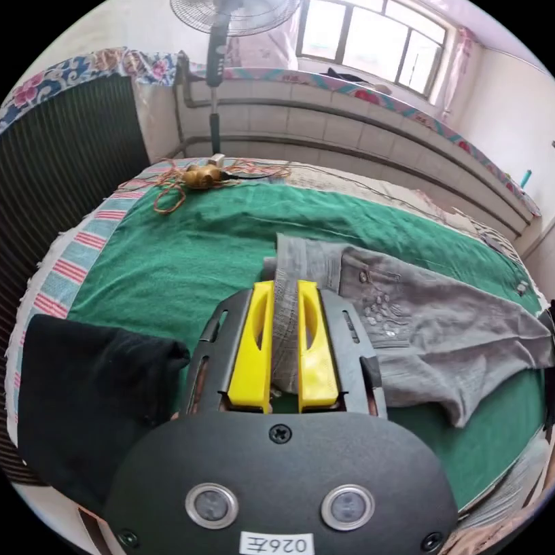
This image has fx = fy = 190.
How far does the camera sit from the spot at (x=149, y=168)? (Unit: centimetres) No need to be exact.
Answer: 62 centimetres
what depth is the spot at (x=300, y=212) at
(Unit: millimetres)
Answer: 430 millimetres
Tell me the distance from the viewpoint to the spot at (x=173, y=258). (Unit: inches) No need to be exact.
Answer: 14 inches
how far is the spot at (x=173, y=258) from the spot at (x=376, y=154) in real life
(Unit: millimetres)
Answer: 1396 millimetres
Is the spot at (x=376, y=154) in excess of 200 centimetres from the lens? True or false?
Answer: False
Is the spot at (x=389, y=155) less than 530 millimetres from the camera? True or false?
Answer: False
